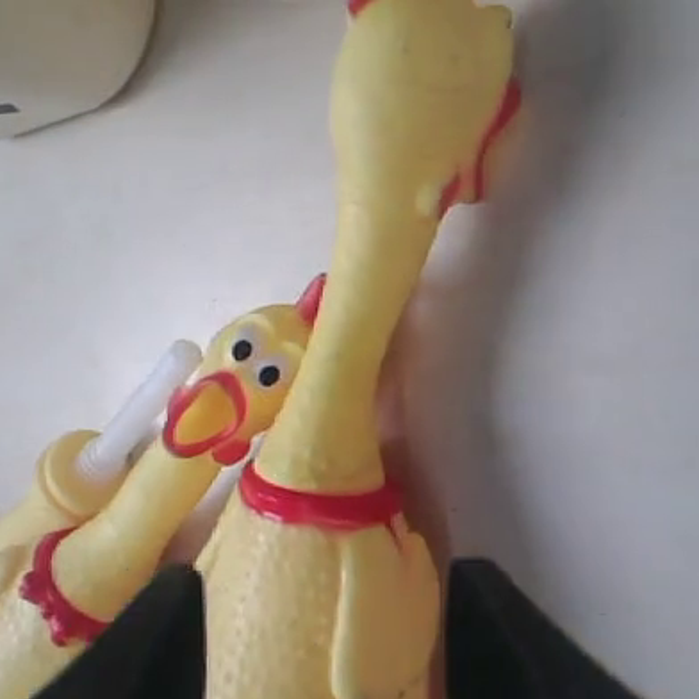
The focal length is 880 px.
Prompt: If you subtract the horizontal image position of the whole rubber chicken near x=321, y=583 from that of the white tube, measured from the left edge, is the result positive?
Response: No.

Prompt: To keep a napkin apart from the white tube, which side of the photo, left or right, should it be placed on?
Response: Right.

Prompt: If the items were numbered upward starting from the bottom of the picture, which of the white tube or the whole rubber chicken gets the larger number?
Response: The white tube.

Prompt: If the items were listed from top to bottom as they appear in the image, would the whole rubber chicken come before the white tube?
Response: No.

